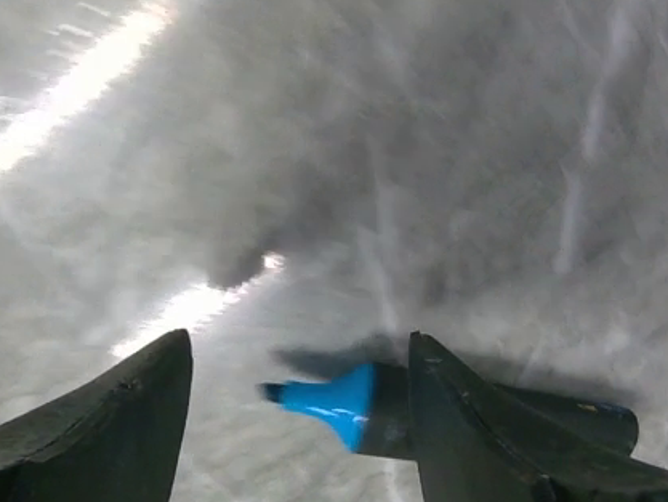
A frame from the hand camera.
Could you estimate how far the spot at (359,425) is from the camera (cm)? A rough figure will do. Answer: 16
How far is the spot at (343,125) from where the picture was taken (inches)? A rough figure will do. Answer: 6
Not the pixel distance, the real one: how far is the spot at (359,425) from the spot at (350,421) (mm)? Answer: 3
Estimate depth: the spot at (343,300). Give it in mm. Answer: 164
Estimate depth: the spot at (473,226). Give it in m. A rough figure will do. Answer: 0.15
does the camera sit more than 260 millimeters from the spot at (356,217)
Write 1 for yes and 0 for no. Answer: 0
